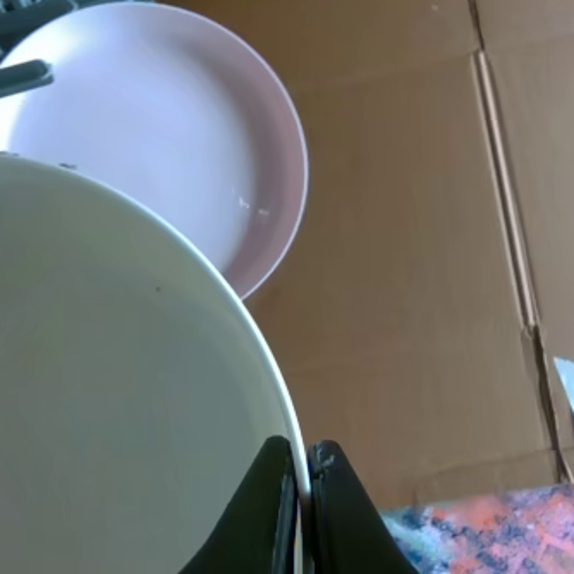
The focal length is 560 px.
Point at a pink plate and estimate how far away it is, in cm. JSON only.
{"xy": [181, 128], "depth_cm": 33.8}
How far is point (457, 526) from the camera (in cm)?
78.2
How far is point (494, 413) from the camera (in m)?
0.761
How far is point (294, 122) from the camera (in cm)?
33.5
